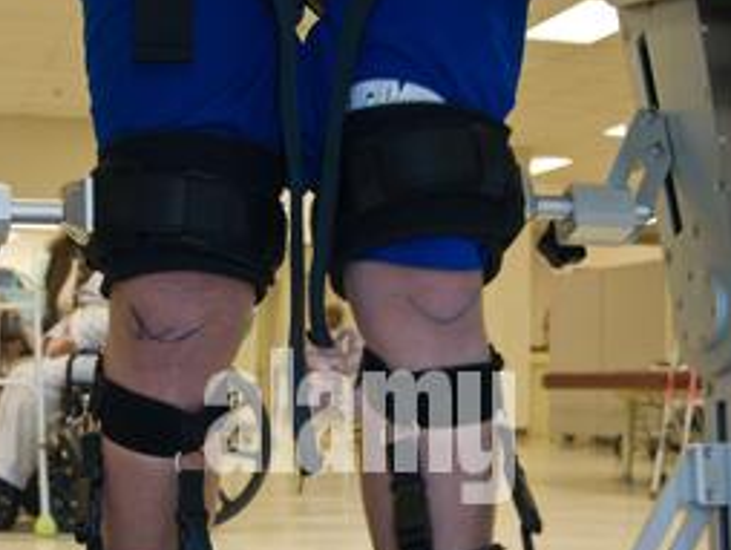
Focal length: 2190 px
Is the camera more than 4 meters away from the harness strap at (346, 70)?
Nope
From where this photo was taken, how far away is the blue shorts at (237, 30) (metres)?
Looks like 1.96 meters.
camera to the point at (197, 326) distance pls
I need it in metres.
The depth is 1.99 meters.
